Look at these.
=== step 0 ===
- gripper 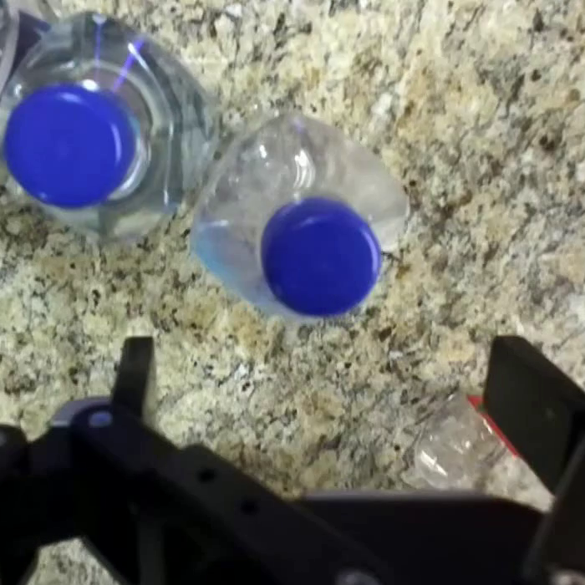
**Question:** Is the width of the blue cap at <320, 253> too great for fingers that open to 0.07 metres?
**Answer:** No.

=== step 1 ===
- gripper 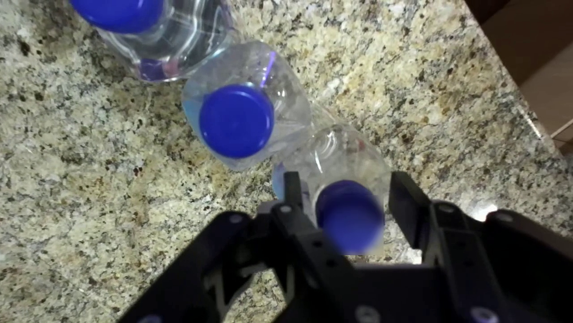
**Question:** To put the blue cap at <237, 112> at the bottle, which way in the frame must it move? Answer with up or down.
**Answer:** Up.

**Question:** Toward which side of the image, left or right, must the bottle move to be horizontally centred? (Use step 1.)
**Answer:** Right.

